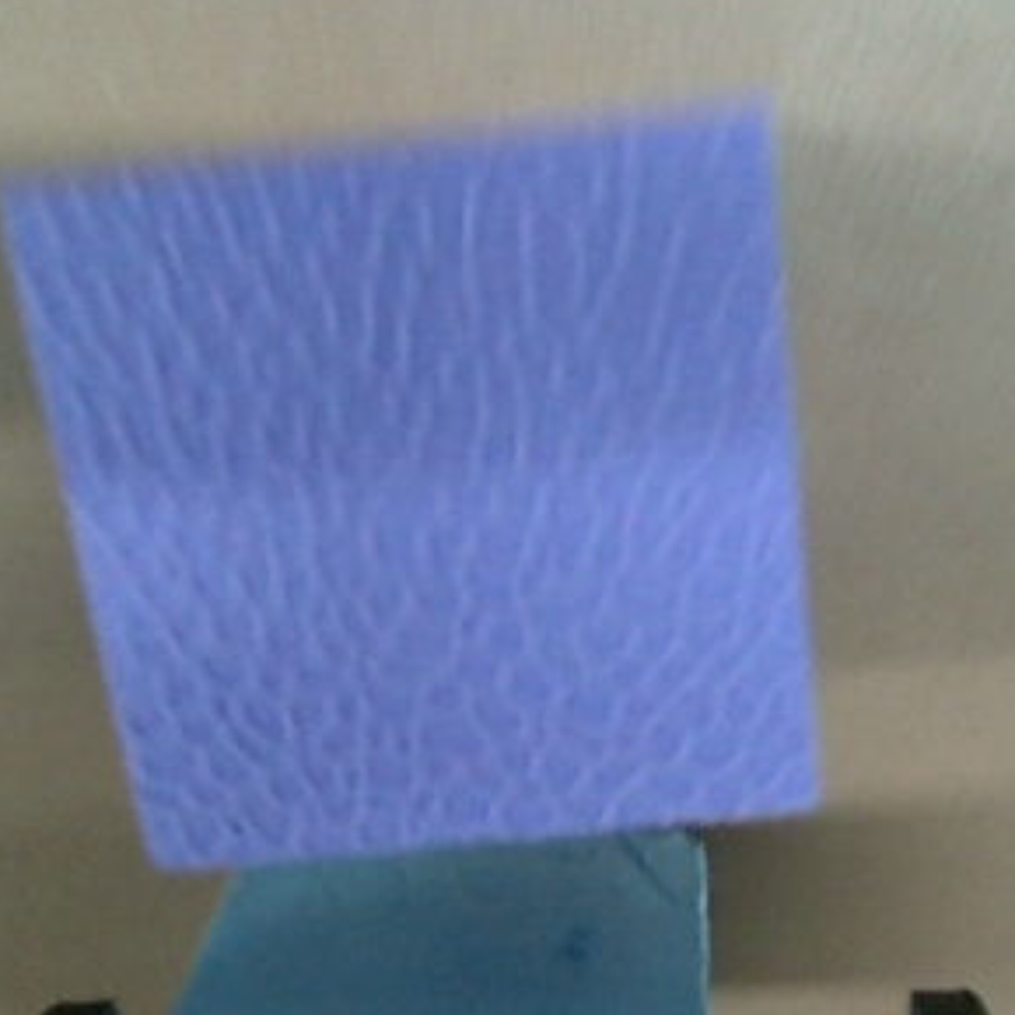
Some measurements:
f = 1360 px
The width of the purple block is 2 inches.
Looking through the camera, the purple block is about 4 inches away.
